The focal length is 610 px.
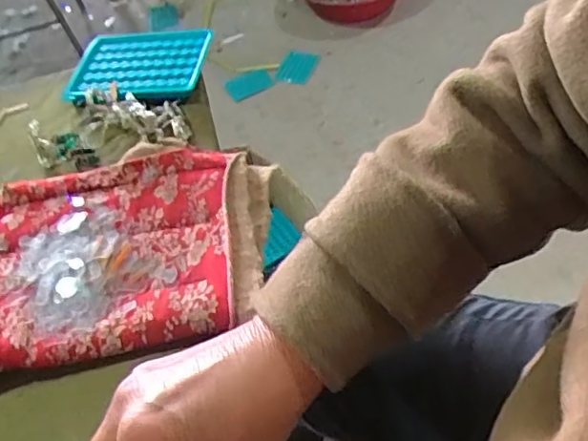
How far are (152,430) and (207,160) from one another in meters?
0.25

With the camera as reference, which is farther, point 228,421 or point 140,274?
point 140,274

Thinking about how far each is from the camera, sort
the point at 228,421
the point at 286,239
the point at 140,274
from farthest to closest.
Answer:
the point at 286,239
the point at 140,274
the point at 228,421

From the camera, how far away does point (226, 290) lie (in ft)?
1.29

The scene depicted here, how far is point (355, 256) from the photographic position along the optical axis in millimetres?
285

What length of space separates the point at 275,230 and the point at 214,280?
644 mm

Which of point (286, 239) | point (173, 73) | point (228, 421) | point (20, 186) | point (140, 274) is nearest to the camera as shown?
point (228, 421)

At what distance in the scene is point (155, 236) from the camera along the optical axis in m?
0.44

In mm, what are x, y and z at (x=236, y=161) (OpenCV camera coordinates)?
(-45, -45, 470)

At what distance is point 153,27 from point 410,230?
1.79 metres

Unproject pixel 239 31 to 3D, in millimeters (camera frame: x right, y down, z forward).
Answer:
(-172, -592, 1910)

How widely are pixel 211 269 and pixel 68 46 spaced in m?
1.72

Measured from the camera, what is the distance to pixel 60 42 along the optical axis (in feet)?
6.21

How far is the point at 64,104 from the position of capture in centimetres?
56.9

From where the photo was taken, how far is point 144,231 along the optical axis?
445 mm

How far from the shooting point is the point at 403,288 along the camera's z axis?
0.29 m

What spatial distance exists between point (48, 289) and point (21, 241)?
0.179 feet

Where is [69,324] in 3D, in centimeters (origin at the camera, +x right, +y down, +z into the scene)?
(-14.8, 6.8, 40.0)

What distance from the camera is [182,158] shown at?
47.4 centimetres

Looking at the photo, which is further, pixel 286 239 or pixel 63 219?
pixel 286 239

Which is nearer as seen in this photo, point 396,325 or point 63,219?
point 396,325

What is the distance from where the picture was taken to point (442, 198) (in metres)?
0.29

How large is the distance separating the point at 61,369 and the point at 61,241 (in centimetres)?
9.6
